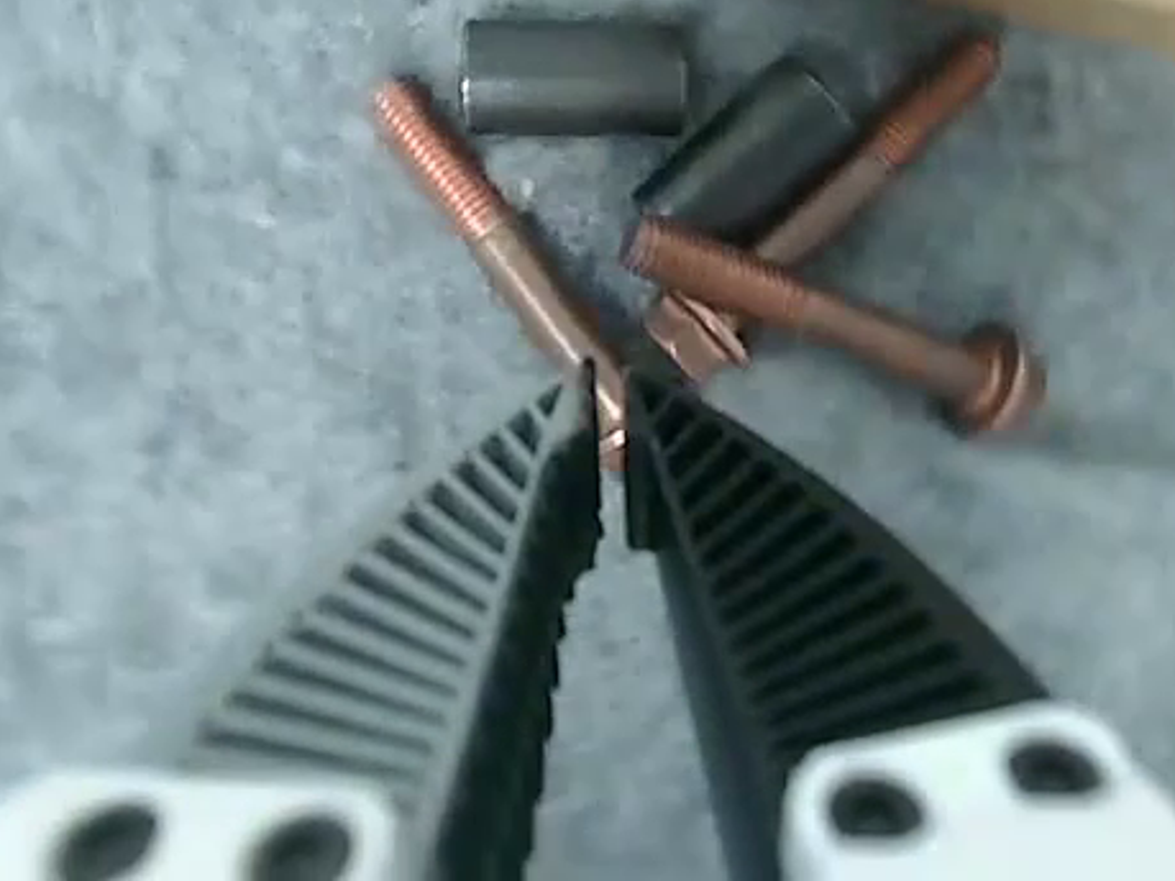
<question>Pretend the robot grabs the loose sleeve at pixel [574, 75] and brings it to the crossed bolt at pixel [915, 113]. Does the gripper carry it left or right in the frame? Return JSON.</question>
<answer>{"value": "right"}</answer>
<question>The bare bolt at pixel [825, 313] is where the loose sleeve at pixel [574, 75] has to end up. Which way does it move, left or right? Return JSON.</question>
<answer>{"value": "right"}</answer>
<question>To land on the loose sleeve at pixel [574, 75], should the bare bolt at pixel [825, 313] move up or down on screen? Return JSON.</question>
<answer>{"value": "up"}</answer>
<question>If the gripper fingers can only open to 30 millimetres, is the loose sleeve at pixel [574, 75] narrow enough to fit between them? Return JSON.</question>
<answer>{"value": true}</answer>
